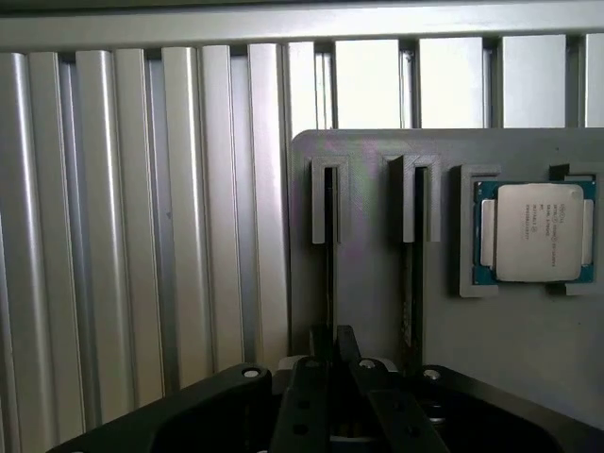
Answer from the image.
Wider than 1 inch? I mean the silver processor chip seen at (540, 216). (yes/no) yes
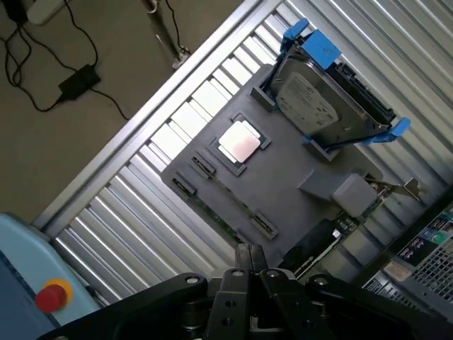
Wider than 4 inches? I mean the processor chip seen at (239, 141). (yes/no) no
